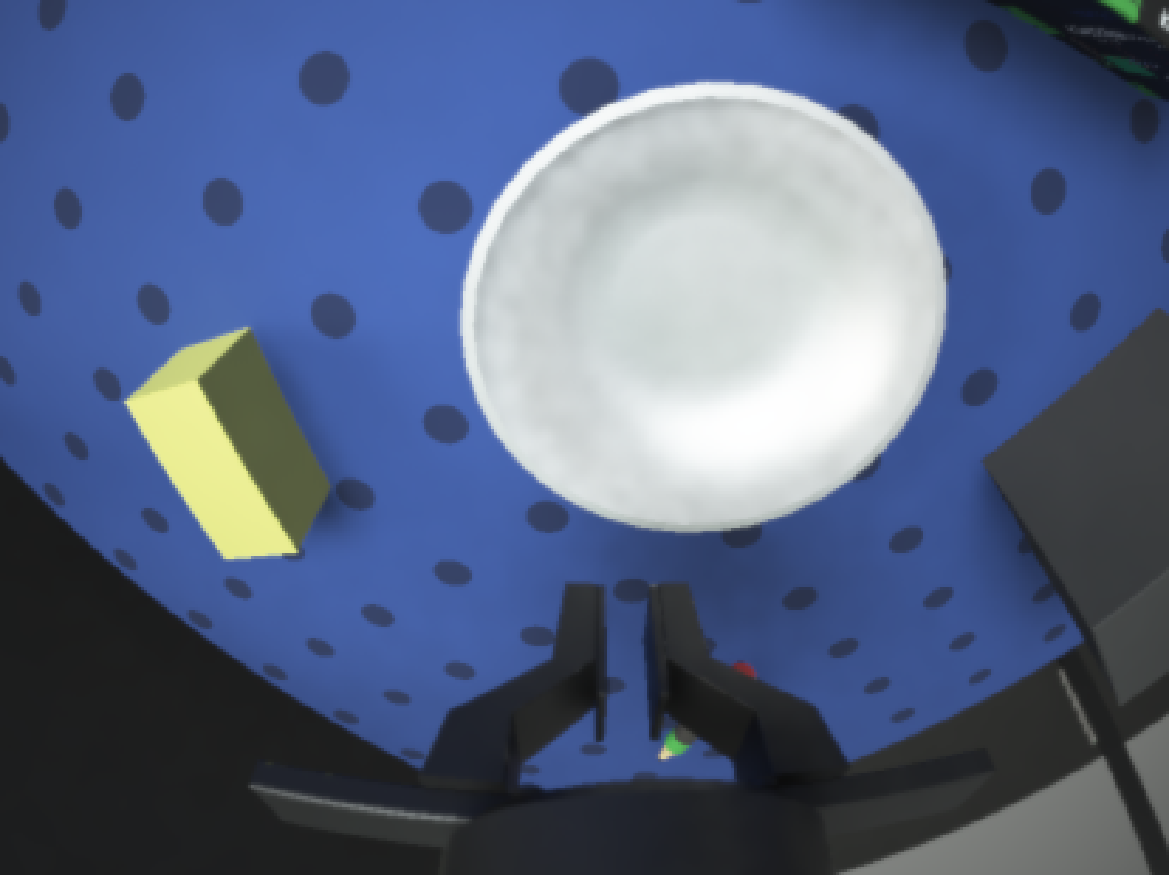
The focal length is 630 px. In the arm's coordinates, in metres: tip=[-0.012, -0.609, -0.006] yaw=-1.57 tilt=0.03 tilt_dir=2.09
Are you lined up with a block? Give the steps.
Block: at (232, 447)
Spot straight below the gripper: (620, 444)
Error right in the picture ≈ -0.116 m
Error up in the picture ≈ 0.009 m
Picture right, in the arm's axes = (cos(yaw), sin(yaw)) = (cos(-1.57), sin(-1.57)) = (0.001, -1.000)
Picture up, in the arm's axes = (-sin(yaw), cos(yaw)) = (1.000, 0.001)
Move = error right * picture right + error up * picture up = -0.116 * (0.001, -1.000) + 0.009 * (1.000, 0.001) = (0.009, 0.116) m
Goal = tip + move = (-0.012, -0.609) + (0.009, 0.116) = (-0.003, -0.493) m
Length of the move = sqrt(0.009^2 + 0.116^2) = 0.116 m
Lined up (within 0.02 m)? 0.116 >= 0.02, so no
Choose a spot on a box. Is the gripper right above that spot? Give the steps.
Box: at (1156, 498)
Spot straight below the gripper: (620, 444)
Error right in the picture ≈ 0.168 m
Error up in the picture ≈ 0.016 m, after correcting for the viewing angle (in raw pixels, the point is below the landing spot)
Picture right, in the arm's axes = (cos(yaw), sin(yaw)) = (cos(-1.57), sin(-1.57)) = (0.001, -1.000)
Picture up, in the arm's axes = (-sin(yaw), cos(yaw)) = (1.000, 0.001)
Move = error right * picture right + error up * picture up = 0.168 * (0.001, -1.000) + 0.016 * (1.000, 0.001) = (0.016, -0.168) m
Goal = tip + move = (-0.012, -0.609) + (0.016, -0.168) = (0.004, -0.777) m
Length of the move = sqrt(0.016^2 + (-0.168)^2) = 0.169 m
Lined up (within 0.02 m)? 0.169 >= 0.02, so no
